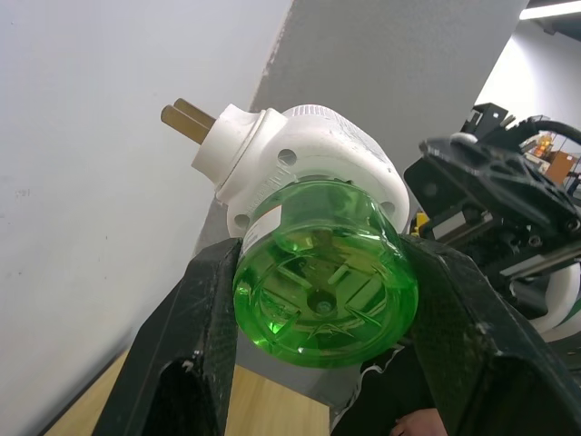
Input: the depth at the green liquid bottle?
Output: 0.083 m
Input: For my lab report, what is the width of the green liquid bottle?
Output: 0.039 m
